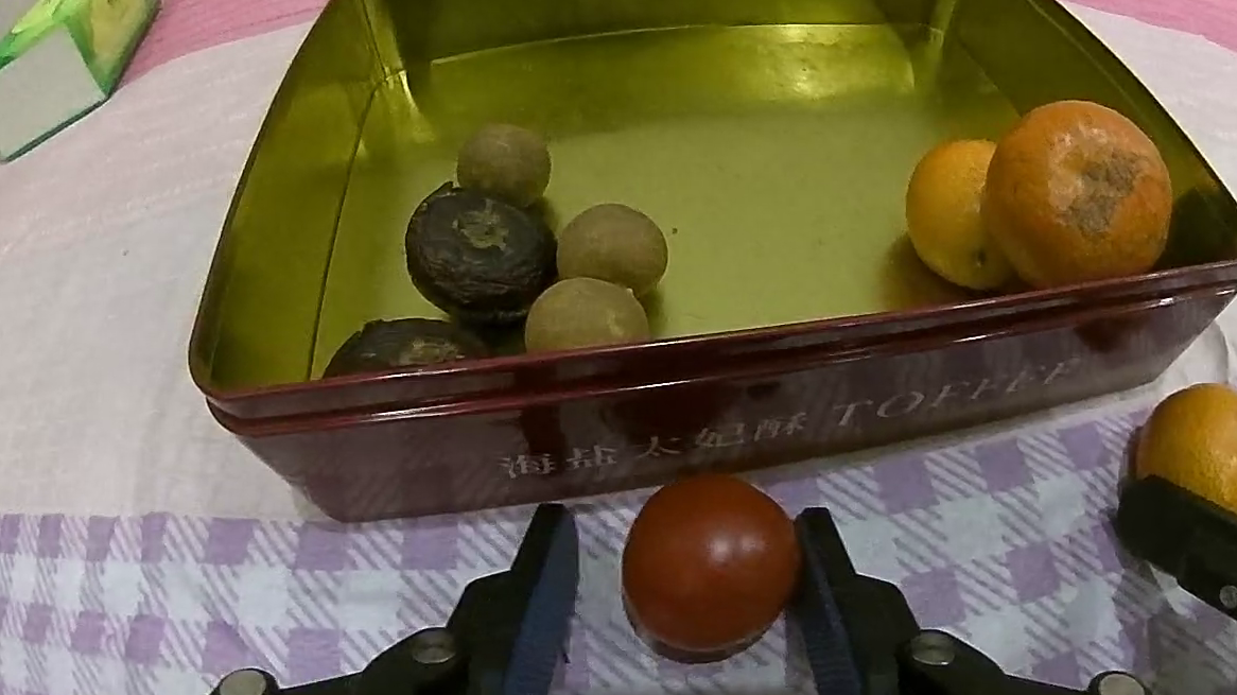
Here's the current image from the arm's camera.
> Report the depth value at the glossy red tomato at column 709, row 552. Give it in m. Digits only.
0.102
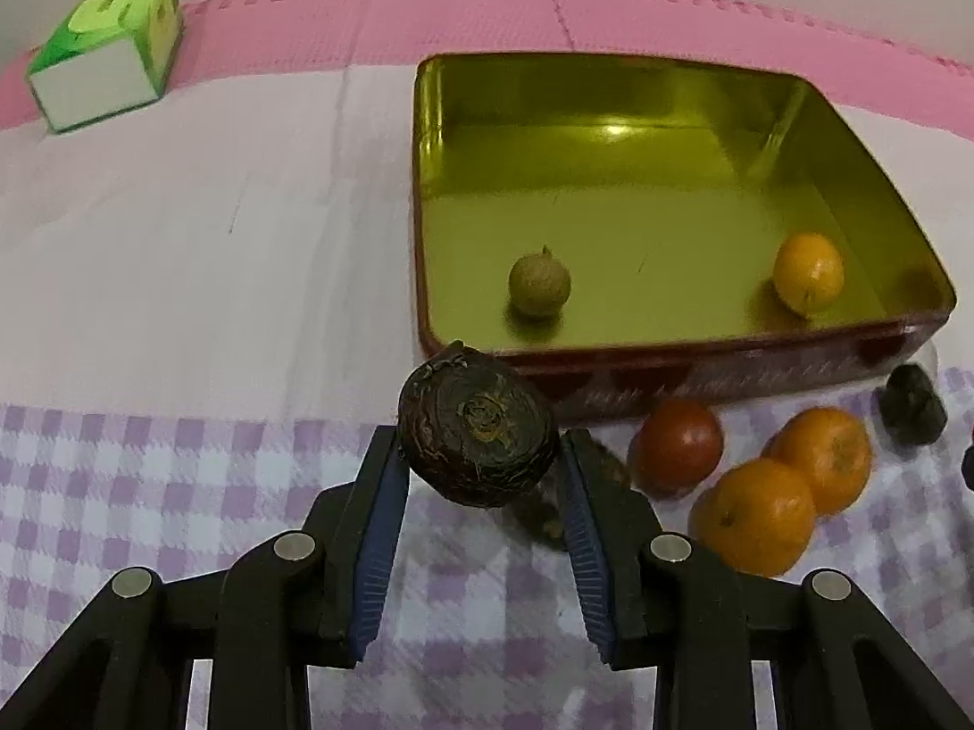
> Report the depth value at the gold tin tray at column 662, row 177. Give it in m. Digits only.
0.282
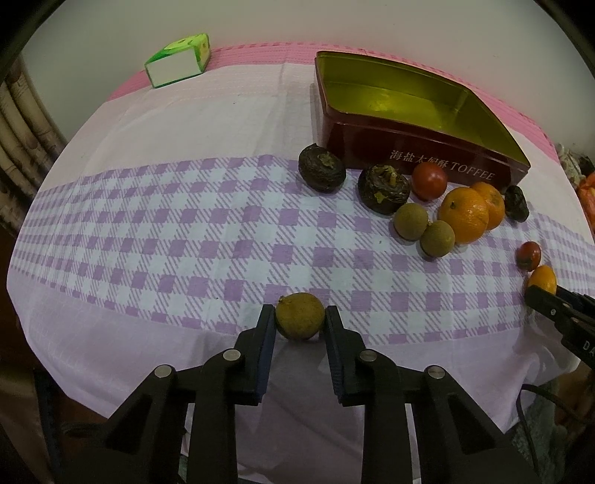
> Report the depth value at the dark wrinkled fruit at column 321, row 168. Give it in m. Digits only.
0.147
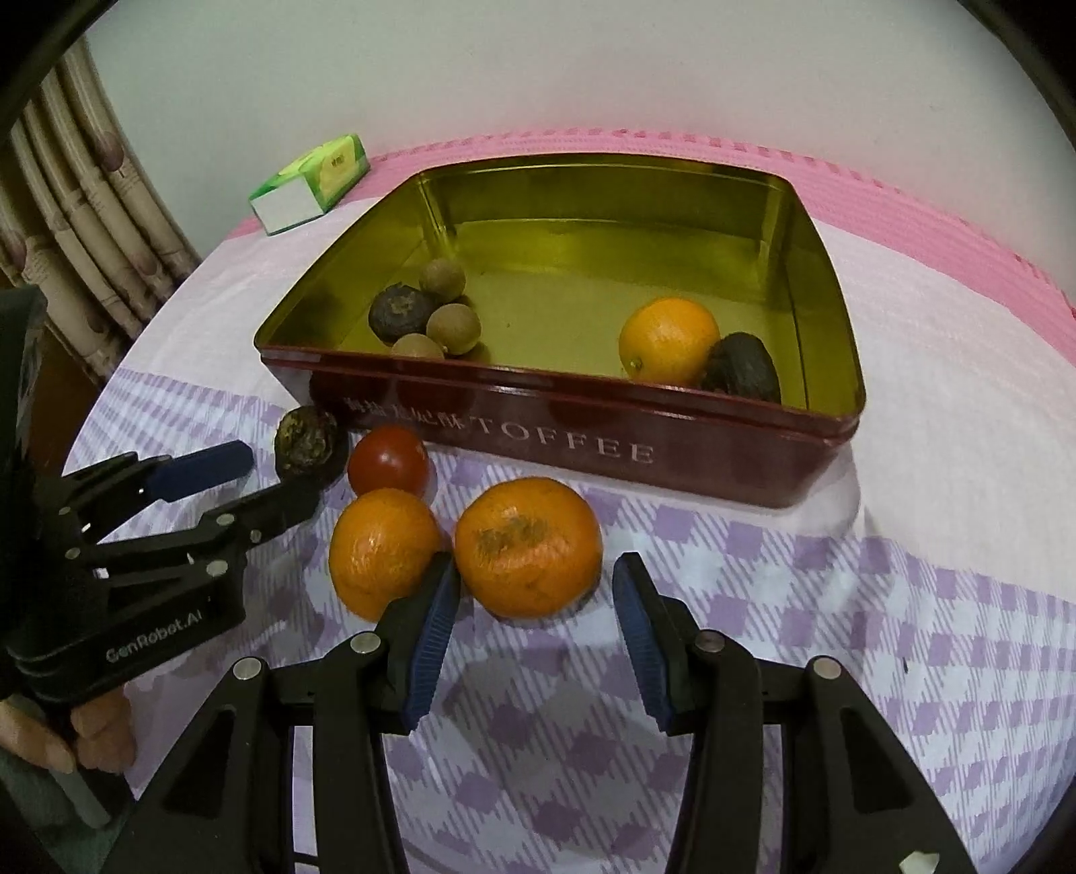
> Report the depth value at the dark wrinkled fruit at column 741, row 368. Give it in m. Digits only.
0.115
